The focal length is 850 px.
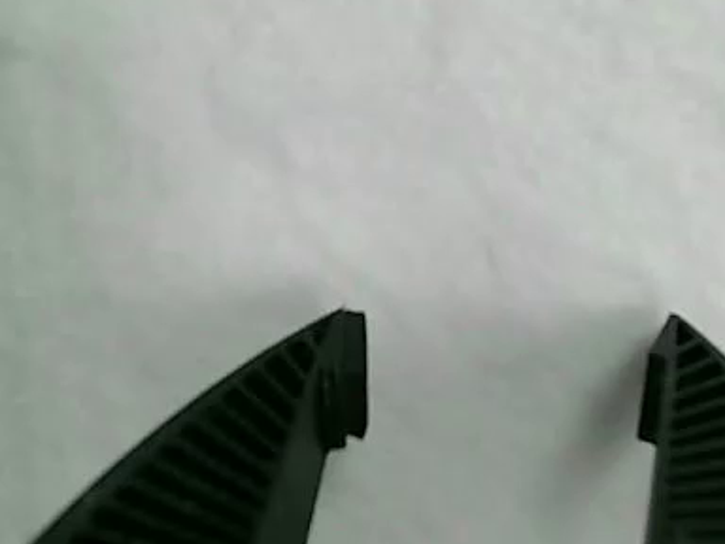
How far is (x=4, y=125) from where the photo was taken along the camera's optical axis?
0.580 ft

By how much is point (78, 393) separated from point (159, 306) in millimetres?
24

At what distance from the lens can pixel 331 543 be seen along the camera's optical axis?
0.158m

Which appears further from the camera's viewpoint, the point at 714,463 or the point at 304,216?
the point at 304,216

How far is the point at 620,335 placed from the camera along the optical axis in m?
0.146

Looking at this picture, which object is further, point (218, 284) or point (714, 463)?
point (218, 284)

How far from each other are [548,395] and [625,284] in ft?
0.077

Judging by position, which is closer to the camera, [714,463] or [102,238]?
[714,463]

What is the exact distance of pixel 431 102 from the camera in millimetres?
155

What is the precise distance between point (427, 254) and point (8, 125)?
0.091 metres

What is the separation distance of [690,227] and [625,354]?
24 millimetres

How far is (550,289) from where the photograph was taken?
0.483 ft

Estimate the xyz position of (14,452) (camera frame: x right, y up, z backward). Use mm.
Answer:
(-68, -35, -175)

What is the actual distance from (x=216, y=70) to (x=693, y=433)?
10.9cm

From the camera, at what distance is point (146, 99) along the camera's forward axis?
0.168 meters

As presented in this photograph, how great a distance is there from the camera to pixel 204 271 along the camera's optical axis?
0.165 metres

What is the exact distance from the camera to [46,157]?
174 mm

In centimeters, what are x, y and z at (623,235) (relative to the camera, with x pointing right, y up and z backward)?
(4.5, 0.6, -14.6)

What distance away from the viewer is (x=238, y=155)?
0.163 metres

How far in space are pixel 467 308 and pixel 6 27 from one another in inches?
4.35

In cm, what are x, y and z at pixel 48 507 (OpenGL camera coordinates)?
(-6.1, -4.5, -17.3)
